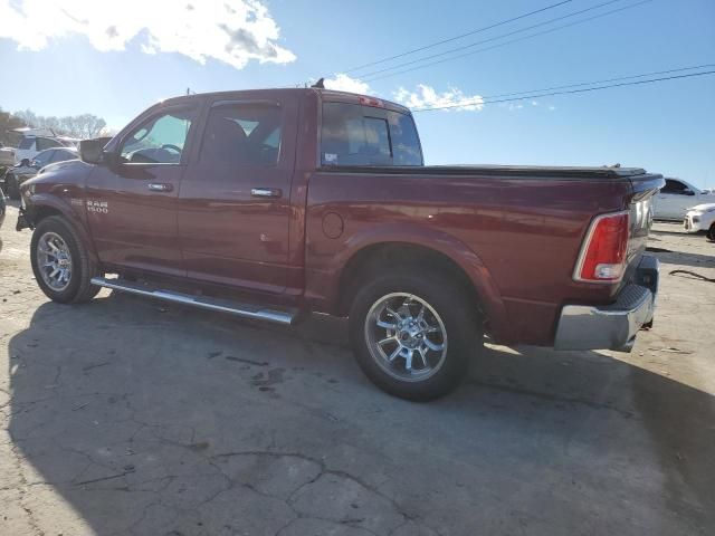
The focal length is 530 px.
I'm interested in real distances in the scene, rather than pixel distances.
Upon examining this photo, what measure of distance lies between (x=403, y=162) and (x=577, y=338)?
7.97 ft

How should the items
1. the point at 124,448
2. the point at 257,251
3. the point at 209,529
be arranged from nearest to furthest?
the point at 209,529 < the point at 124,448 < the point at 257,251

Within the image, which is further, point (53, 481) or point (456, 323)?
point (456, 323)

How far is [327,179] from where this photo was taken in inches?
142

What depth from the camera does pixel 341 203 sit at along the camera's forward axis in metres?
3.52

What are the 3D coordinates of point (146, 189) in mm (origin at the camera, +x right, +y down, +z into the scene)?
(-1785, -668, 4516)

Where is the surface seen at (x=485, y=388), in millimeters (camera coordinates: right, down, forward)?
(908, 852, 3779)

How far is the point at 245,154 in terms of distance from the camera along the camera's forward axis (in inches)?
161

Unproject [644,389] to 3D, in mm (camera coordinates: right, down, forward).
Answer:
(2072, 877, 3852)

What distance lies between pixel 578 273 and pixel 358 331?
4.73ft

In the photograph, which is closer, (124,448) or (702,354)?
(124,448)

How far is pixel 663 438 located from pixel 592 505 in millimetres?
966

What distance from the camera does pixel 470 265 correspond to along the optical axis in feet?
10.3

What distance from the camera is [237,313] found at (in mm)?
3971

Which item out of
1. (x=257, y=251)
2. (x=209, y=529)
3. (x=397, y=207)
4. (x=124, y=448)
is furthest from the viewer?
(x=257, y=251)

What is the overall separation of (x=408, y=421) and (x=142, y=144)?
134 inches

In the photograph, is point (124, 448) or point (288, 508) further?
point (124, 448)

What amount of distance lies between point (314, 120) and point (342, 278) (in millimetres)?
1171

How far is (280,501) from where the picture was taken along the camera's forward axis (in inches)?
94.4

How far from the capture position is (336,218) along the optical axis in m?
3.56

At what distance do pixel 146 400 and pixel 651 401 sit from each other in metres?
3.35

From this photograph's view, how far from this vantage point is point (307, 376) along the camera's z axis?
3.85 metres

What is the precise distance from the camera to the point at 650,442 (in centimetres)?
308
